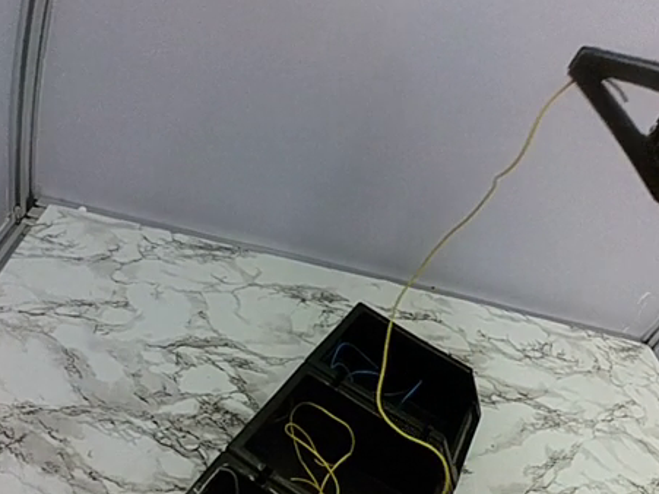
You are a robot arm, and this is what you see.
what depth is pixel (48, 377) at
Roughly is fine.
=> approximately 41 cm
Give the depth of pixel (534, 396) relative to the camera. Roughly is fine.
=> approximately 61 cm
How far off is pixel (462, 257) from whoever took this picture? Roughly is fine.
=> approximately 75 cm
From the camera, how far is pixel (560, 458)? Roughly is fine.
=> approximately 52 cm
Guess how far pixel (646, 10) is from the lens. Roughly is fine.
=> approximately 54 cm
Let me know the depth of pixel (244, 59). Roughly is fine.
=> approximately 58 cm
